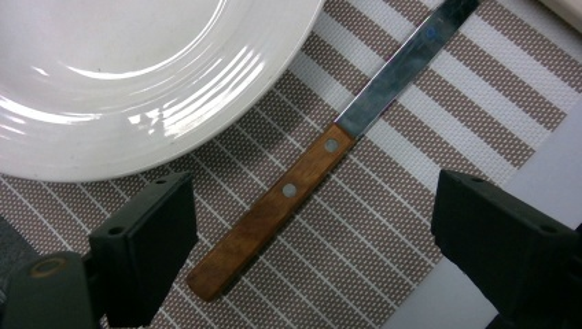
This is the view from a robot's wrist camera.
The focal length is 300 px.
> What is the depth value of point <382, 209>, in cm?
Approximately 13.9cm.
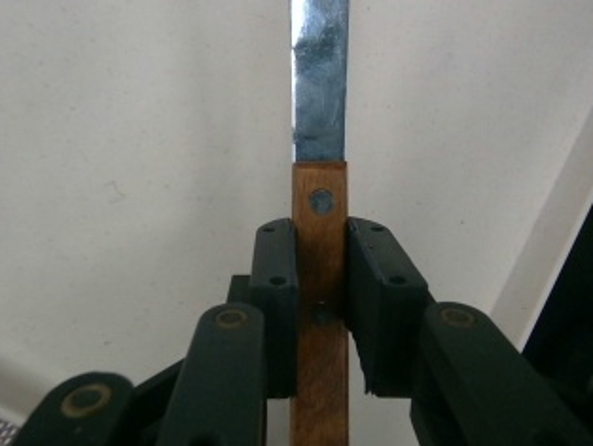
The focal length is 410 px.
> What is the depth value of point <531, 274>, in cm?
Approximately 16.0cm.
